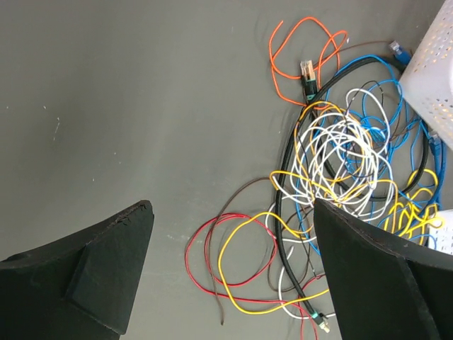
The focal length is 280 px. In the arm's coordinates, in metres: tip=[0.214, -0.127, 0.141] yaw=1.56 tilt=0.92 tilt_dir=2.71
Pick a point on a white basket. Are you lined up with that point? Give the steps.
White basket: pixel (427, 79)
Spot straight below the gripper: (169, 184)
Error right in the picture ≈ 0.293 m
Error up in the picture ≈ 0.116 m
Picture right, in the arm's axes = (cos(yaw), sin(yaw)) = (cos(1.56), sin(1.56)) = (0.011, 1.000)
Picture up, in the arm's axes = (-sin(yaw), cos(yaw)) = (-1.000, 0.011)
Move = error right * picture right + error up * picture up = 0.293 * (0.011, 1.000) + 0.116 * (-1.000, 0.011) = (-0.113, 0.294) m
Target = tip + move = (0.214, -0.127) + (-0.113, 0.294) = (0.101, 0.167) m
Length of the move = sqrt((-0.113)^2 + 0.294^2) = 0.315 m
Lined up (within 0.02 m)? 0.315 >= 0.02, so no
